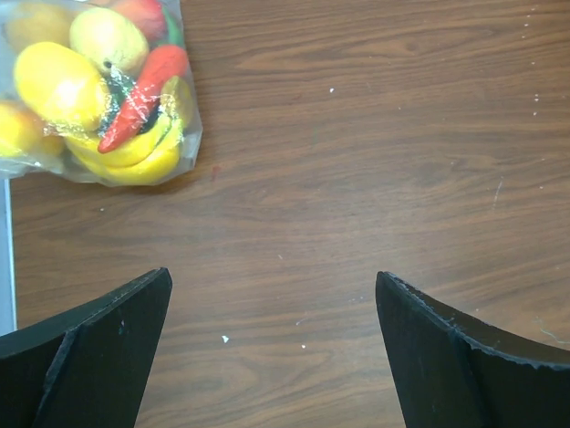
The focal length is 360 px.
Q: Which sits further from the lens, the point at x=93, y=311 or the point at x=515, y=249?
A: The point at x=515, y=249
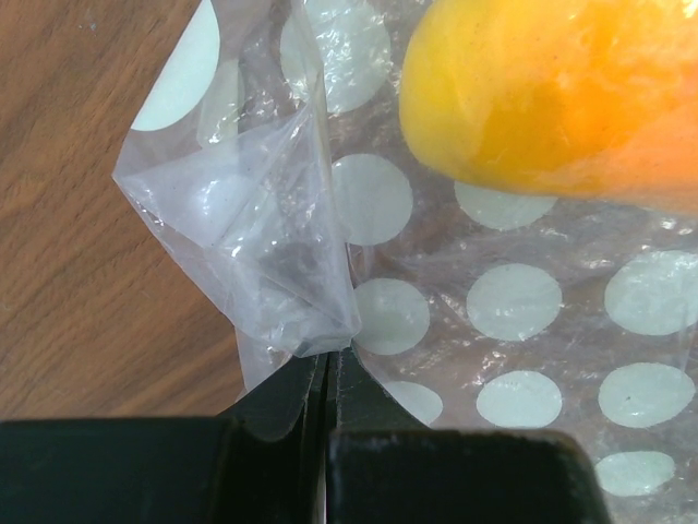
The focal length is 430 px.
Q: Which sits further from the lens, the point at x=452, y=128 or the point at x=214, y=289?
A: The point at x=214, y=289
